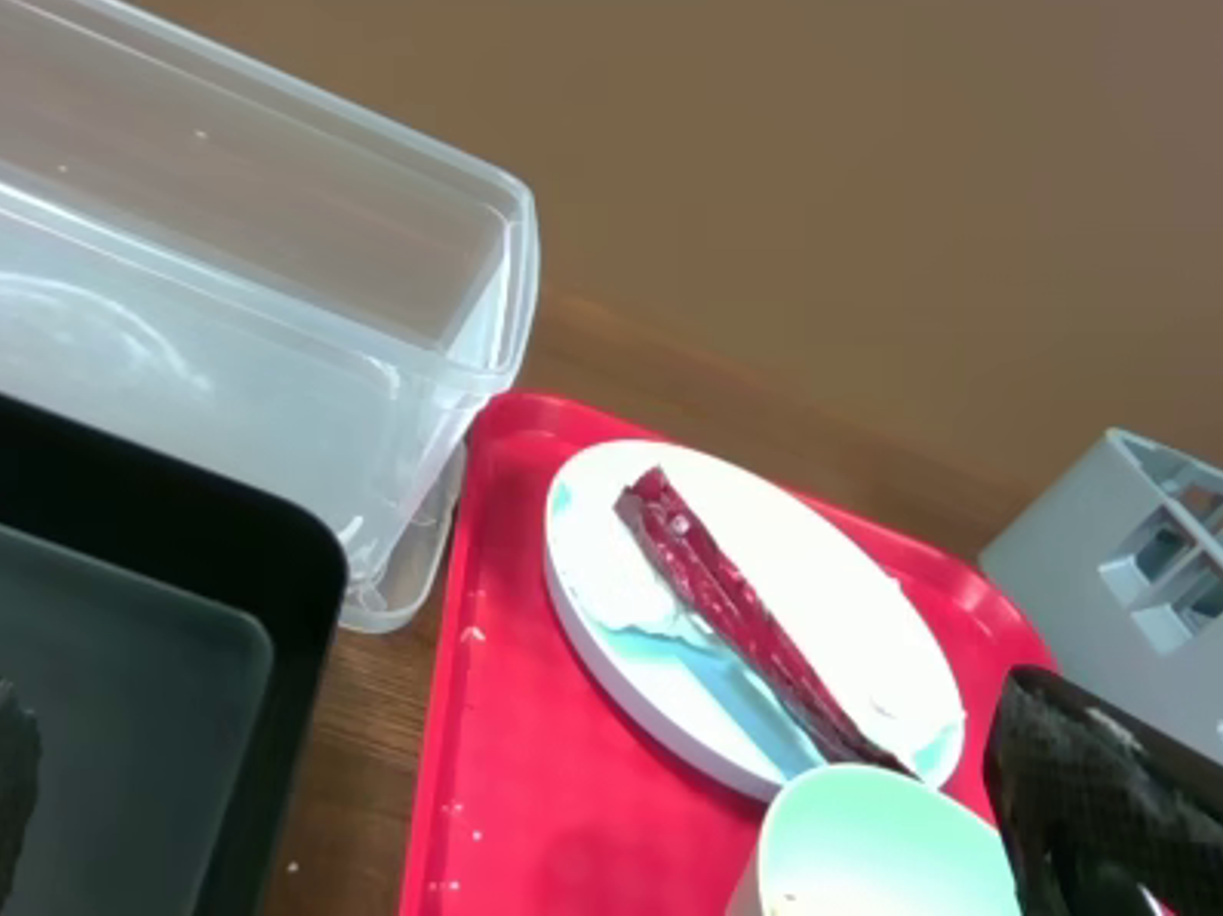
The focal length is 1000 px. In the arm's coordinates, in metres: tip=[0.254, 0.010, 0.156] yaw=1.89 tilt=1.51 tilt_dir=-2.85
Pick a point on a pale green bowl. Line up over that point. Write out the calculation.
Pale green bowl: at (874, 849)
Where the gripper would land: below the image
Gap right in the image ≈ 0.186 m
Gap up in the image ≈ 0.125 m
Image right, in the arm's axes = (cos(yaw), sin(yaw)) = (cos(1.89), sin(1.89)) = (-0.314, 0.949)
Image up, in the arm's axes = (-sin(yaw), cos(yaw)) = (-0.949, -0.314)
Move = gap right × image right + gap up × image up = 0.186 × (-0.314, 0.949) + 0.125 × (-0.949, -0.314) = (-0.177, 0.137) m
New position = tip + move = (0.254, 0.010) + (-0.177, 0.137) = (0.077, 0.147) m
Distance to move = √((-0.177)² + 0.137²) = 0.224 m
Already lined up (within 0.02 m)? 0.224 ≥ 0.02, so no
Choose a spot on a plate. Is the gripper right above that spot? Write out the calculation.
Plate: at (683, 687)
Where the gripper would land: below the image
Gap right in the image ≈ 0.133 m
Gap up in the image ≈ 0.180 m
Image right, in the arm's axes = (cos(yaw), sin(yaw)) = (cos(1.89), sin(1.89)) = (-0.314, 0.949)
Image up, in the arm's axes = (-sin(yaw), cos(yaw)) = (-0.949, -0.314)
Move = gap right × image right + gap up × image up = 0.133 × (-0.314, 0.949) + 0.180 × (-0.949, -0.314) = (-0.213, 0.070) m
New position = tip + move = (0.254, 0.010) + (-0.213, 0.070) = (0.041, 0.080) m
Distance to move = √((-0.213)² + 0.070²) = 0.224 m
Lined up (within 0.02 m)? 0.224 ≥ 0.02, so no
